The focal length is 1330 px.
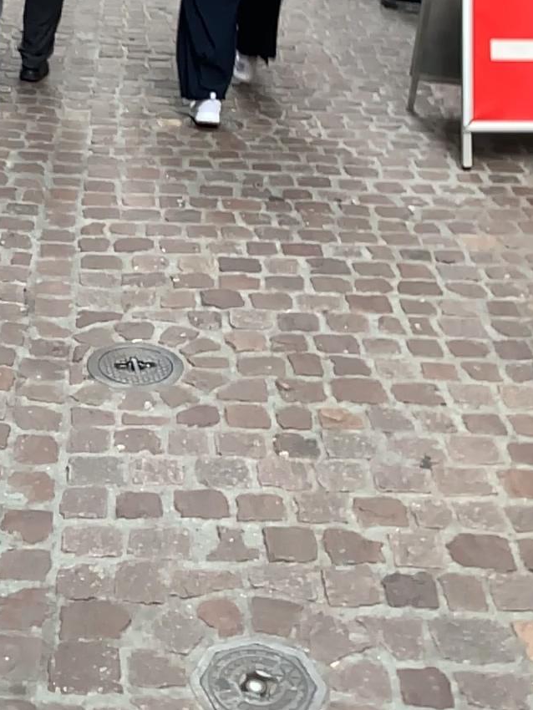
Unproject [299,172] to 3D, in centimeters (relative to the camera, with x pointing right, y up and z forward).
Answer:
(11, 56, 411)

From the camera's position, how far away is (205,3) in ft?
14.8

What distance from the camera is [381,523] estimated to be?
245 centimetres

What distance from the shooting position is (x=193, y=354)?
297 cm

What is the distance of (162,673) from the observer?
81.1 inches

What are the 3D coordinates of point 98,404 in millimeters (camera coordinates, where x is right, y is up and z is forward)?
(-341, -101, 2741)

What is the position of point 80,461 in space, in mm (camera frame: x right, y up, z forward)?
(-351, -199, 2549)

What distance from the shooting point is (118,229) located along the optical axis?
11.7 feet

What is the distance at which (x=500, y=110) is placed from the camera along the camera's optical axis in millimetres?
4280

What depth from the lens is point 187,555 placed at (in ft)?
7.62

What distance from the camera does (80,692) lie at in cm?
200

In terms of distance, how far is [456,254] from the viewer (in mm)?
3587
